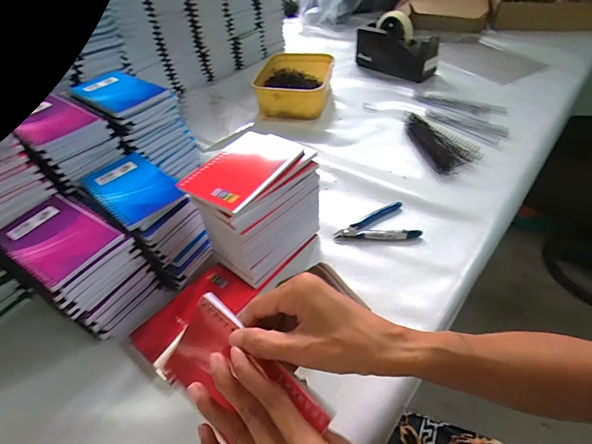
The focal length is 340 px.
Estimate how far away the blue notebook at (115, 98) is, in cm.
49.8
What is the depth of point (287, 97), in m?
0.75
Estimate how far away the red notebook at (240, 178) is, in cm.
39.0
